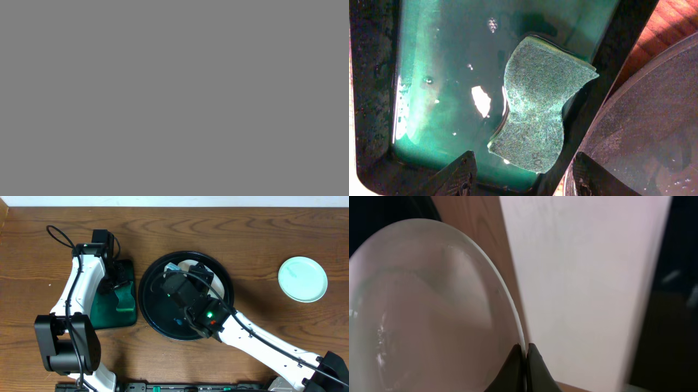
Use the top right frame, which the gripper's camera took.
**what's the side-to-side gap from the fingers to the dark green sponge at (539,103)
In millimetres, please.**
right by 13

**How far away does the dark green sponge at (539,103) sit from the point where this was shot (millimetres)?**
152

